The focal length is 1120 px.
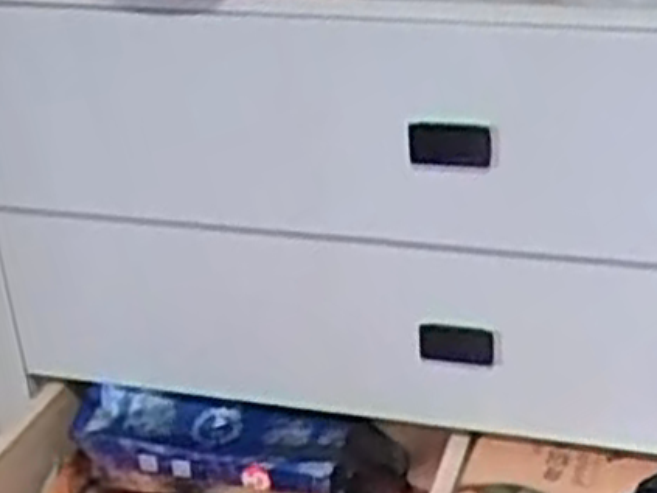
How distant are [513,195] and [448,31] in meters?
0.151

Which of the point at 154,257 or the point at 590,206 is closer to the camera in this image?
the point at 590,206

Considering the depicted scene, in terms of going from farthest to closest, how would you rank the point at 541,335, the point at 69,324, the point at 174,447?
the point at 69,324
the point at 174,447
the point at 541,335

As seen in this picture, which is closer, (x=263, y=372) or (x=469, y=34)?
(x=469, y=34)

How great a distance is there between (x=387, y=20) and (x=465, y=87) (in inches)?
3.60

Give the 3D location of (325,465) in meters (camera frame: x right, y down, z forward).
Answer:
(-0.003, 0.217, 1.113)

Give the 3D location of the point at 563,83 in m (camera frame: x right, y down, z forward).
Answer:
(0.191, -0.133, 0.898)

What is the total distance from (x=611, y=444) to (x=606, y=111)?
36.5 centimetres

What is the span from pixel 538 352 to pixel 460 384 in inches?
3.29

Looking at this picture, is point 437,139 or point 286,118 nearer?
point 437,139

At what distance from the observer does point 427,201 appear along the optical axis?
994 mm

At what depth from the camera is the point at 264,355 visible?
4.726ft

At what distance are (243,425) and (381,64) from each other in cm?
42.5

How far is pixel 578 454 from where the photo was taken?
1.073m

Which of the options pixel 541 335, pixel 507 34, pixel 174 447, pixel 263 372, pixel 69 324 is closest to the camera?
pixel 507 34

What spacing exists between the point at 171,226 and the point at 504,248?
36.9cm

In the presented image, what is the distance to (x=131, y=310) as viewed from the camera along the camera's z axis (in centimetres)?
134.5

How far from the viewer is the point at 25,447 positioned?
1.176 meters

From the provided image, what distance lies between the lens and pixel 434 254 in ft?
3.379

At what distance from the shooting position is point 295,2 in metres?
0.993

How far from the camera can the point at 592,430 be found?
3.591ft

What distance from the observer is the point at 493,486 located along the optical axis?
1.050 m

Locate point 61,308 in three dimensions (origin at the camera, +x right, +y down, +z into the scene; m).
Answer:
(-0.302, 0.070, 1.297)
